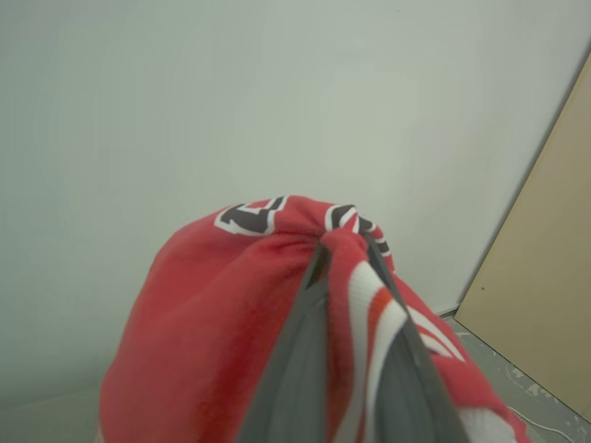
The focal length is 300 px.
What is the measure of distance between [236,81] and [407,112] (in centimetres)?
36.8

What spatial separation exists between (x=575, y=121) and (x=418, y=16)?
668 millimetres

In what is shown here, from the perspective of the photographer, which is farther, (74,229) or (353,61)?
(353,61)

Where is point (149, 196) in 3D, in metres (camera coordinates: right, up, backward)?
(-0.216, 0.037, -0.470)

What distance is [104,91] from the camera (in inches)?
15.64

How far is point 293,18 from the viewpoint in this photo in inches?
17.48

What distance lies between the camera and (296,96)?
1.684ft

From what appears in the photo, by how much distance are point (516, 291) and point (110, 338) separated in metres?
1.197

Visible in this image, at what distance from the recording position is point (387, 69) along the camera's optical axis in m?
0.555

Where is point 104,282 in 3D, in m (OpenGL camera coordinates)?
(-0.291, -0.093, -0.479)

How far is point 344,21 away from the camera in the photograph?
1.567 feet

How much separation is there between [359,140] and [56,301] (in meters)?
0.570

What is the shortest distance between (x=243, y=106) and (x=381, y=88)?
273mm

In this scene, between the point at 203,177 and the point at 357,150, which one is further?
the point at 357,150

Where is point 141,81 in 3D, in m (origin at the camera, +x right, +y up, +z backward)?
(-0.200, 0.183, -0.413)

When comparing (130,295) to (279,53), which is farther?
(130,295)

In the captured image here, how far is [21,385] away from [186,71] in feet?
1.741

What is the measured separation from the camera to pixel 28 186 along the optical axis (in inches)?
15.42

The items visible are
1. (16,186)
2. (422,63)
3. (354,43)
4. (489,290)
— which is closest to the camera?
(16,186)

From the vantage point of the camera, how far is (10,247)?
0.403m

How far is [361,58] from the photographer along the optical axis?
1.713 feet

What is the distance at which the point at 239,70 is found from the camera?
0.460 meters

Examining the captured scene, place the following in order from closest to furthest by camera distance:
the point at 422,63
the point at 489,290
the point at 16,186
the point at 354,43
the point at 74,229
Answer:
the point at 16,186, the point at 74,229, the point at 354,43, the point at 422,63, the point at 489,290
